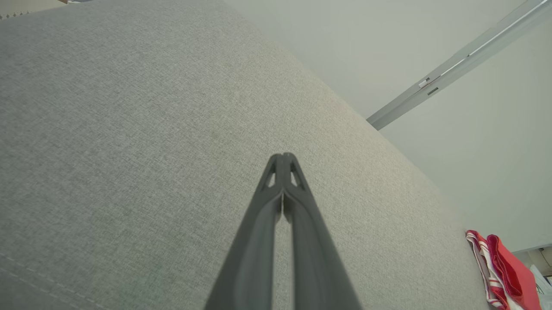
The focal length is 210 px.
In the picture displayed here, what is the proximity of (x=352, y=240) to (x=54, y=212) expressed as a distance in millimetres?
268

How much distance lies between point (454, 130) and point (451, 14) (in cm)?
39.4

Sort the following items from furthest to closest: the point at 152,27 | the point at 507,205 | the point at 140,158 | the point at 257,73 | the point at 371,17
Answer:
the point at 507,205 → the point at 371,17 → the point at 257,73 → the point at 152,27 → the point at 140,158

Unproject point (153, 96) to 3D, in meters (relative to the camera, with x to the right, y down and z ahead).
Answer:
(-0.115, -0.049, 0.197)

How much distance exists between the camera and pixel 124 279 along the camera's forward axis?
0.433ft

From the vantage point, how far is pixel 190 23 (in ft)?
0.97

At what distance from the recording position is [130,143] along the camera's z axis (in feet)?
0.54

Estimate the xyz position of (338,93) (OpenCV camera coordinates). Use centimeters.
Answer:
(23.2, -20.1, 77.2)

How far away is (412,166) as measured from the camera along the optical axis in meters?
0.50

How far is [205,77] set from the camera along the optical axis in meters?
0.25

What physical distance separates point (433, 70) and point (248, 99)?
67.7 cm

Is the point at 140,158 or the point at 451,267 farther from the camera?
the point at 451,267

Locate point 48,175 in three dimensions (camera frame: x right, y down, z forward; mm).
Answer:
(-148, 18, 130)

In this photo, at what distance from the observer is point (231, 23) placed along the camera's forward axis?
365 millimetres

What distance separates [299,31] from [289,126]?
1.750 feet

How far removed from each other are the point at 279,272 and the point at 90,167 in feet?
0.56

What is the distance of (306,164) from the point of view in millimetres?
262

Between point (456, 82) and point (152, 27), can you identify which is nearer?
point (152, 27)

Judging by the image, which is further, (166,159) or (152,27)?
(152,27)

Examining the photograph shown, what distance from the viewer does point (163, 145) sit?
17.9 centimetres

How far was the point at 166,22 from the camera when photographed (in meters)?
0.27

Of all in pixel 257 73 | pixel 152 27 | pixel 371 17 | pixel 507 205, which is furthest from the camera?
pixel 507 205

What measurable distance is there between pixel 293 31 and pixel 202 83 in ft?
1.85
